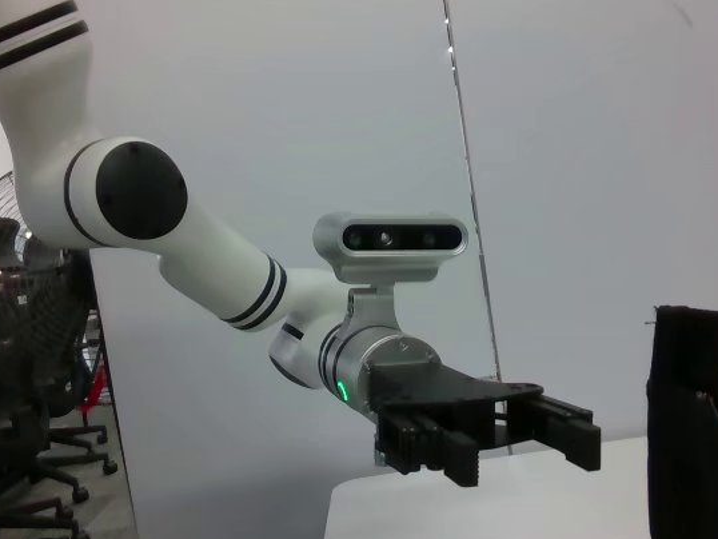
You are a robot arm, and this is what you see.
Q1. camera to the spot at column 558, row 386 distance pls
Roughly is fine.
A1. 86 centimetres

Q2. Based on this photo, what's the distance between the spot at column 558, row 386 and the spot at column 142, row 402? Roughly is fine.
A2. 44 centimetres

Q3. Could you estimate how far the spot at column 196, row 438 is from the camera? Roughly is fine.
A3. 87 centimetres

